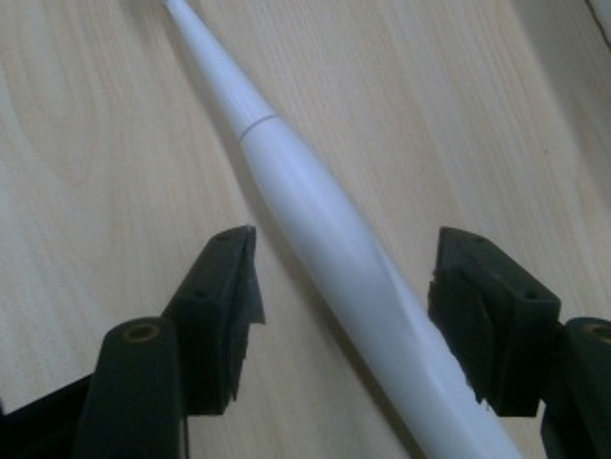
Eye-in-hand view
further back: point (134, 62) or point (533, 343) ... Point (134, 62)
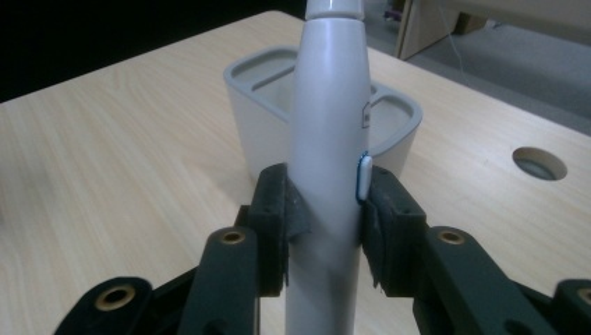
further back: point (431, 277) or point (434, 56) ... Point (434, 56)
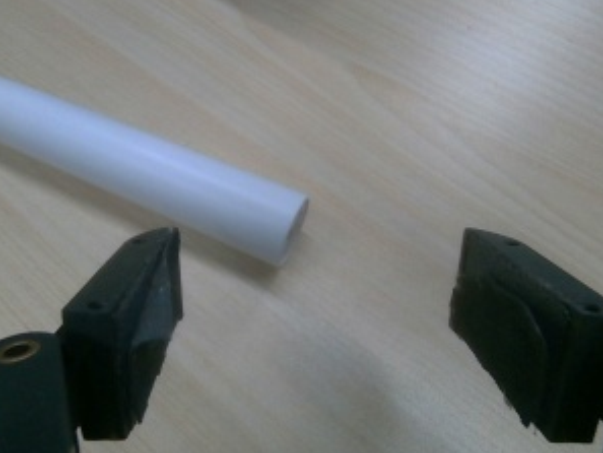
further back: point (372, 15) or point (336, 427) ... Point (372, 15)
